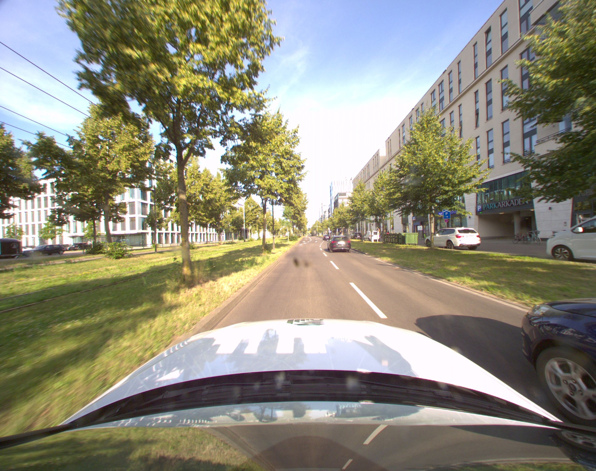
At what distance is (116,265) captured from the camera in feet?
40.7

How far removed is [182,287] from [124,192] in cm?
1502

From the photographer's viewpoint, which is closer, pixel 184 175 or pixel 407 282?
pixel 184 175

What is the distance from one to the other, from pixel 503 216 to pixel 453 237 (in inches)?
800

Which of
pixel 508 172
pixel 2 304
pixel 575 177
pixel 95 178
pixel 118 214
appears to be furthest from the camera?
pixel 118 214

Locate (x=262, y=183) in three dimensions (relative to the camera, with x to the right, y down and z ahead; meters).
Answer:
(-2.45, -3.06, 13.68)

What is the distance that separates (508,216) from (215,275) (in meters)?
37.2

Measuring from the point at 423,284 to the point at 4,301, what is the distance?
11000 millimetres

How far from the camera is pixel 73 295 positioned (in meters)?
5.71

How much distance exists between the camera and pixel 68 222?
962 inches

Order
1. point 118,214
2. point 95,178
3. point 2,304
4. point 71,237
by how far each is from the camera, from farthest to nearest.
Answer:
point 71,237 > point 118,214 > point 95,178 > point 2,304

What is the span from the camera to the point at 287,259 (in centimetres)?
1382

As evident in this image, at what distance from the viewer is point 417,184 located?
14.3m

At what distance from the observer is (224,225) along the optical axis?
2616 inches

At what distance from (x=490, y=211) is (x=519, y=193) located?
23.5 meters

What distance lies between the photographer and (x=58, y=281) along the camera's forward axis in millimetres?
7866

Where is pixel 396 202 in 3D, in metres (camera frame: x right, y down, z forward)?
(7.38, -2.48, 17.44)

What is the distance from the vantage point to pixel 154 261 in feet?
47.1

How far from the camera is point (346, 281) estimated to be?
24.0 feet

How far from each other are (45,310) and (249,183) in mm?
11182

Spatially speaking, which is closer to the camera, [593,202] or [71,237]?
[593,202]

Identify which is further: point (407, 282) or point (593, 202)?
point (593, 202)

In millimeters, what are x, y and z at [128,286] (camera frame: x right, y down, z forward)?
(-5261, 1557, 6743)
